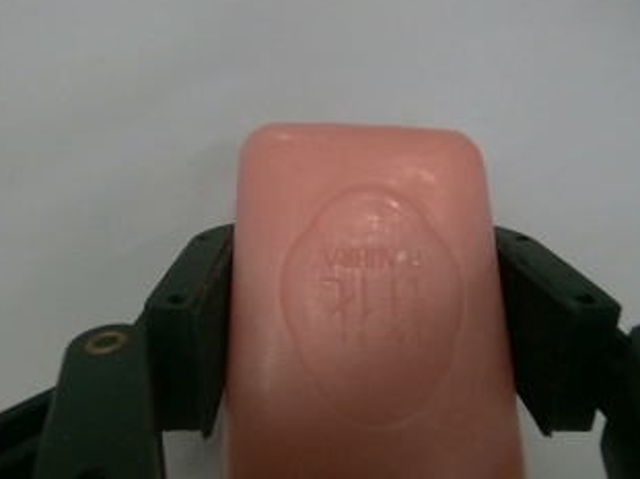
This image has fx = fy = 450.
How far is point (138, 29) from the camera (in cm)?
13.2
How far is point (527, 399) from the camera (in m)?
0.076
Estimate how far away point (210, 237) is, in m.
0.087
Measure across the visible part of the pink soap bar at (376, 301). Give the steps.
Real size ≈ 4.6 cm
Endpoints: (233, 301), (501, 301)
Size in the image = 501 - 233 = 268 px
